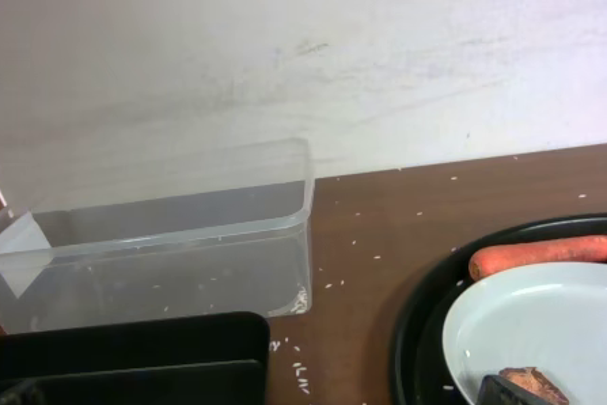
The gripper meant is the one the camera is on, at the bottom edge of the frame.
### For alignment with the plate located at (x=604, y=333), what lateral step should the arm take (centimeters)? Use a full sentence.
The left/right displacement of the plate located at (x=604, y=333) relative to the tool tip is 22.7 cm right.

### Teleop check — nudging the hand 8 cm forward, would it still be short of the plate located at (x=604, y=333)? Reply YES or NO.
YES.

